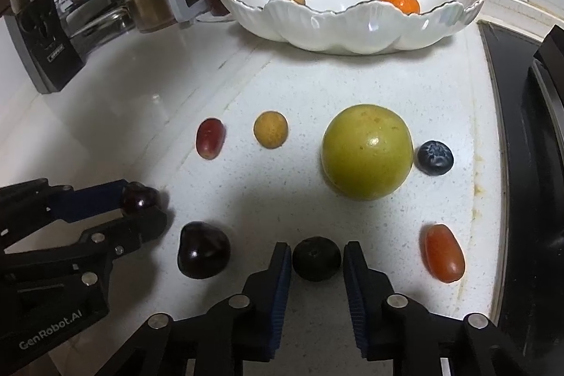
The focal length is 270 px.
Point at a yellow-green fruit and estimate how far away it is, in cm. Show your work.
Location: (368, 146)
Opposite edges: (367, 104), (367, 199)
Size in the image = 199 - 104 = 95 px
True size ~ 4.6 cm
Distance from the camera = focal length * true size / size in the image = 270 * 4.6 / 95 = 13.1 cm
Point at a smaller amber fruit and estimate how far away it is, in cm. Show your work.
Location: (269, 126)
Opposite edges: (270, 110), (270, 148)
Size in the image = 148 - 110 = 38 px
True size ~ 2.4 cm
Distance from the camera = focal length * true size / size in the image = 270 * 2.4 / 38 = 17.1 cm
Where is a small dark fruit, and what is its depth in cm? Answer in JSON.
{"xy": [203, 248], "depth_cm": 11.6}
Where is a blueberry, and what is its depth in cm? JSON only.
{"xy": [434, 156], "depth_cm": 14.4}
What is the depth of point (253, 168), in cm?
16.6
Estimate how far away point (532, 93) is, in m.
0.187
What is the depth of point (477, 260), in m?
0.120
